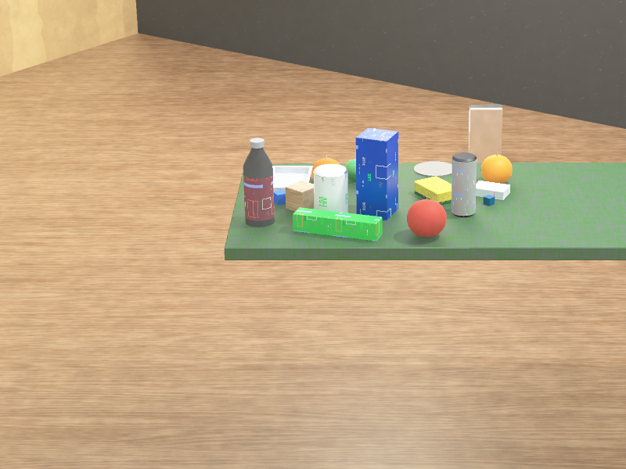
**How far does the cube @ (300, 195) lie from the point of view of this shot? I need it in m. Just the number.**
3.26

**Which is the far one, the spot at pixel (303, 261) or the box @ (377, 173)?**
spot at pixel (303, 261)

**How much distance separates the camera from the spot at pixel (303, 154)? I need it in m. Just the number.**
5.60

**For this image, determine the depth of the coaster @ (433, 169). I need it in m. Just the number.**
3.51

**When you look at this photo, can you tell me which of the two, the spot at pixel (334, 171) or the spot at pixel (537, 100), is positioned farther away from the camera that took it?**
spot at pixel (537, 100)

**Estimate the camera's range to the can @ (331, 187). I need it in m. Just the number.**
3.20

